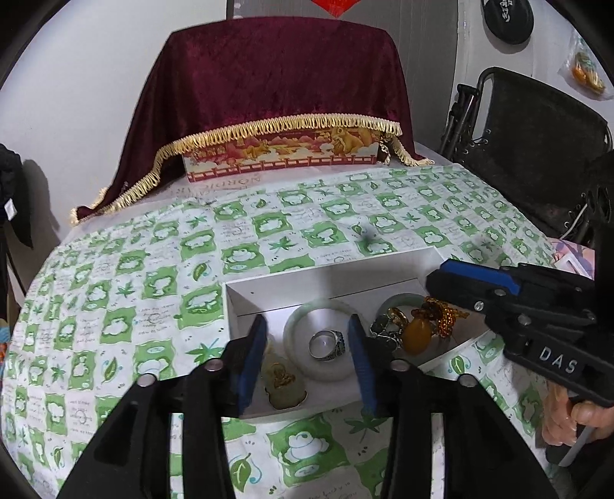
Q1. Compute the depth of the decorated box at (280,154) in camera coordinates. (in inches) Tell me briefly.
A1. The decorated box at (280,154) sits about 16.3 inches away.

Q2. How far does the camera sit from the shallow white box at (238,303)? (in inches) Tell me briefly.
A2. Looks like 6.9 inches.

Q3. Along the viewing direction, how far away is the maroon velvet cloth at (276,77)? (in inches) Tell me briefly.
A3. The depth is 12.0 inches.

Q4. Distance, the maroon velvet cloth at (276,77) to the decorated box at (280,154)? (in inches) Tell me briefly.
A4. Around 6.0 inches.

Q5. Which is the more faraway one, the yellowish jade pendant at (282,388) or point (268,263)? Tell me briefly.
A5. I'd go with point (268,263).

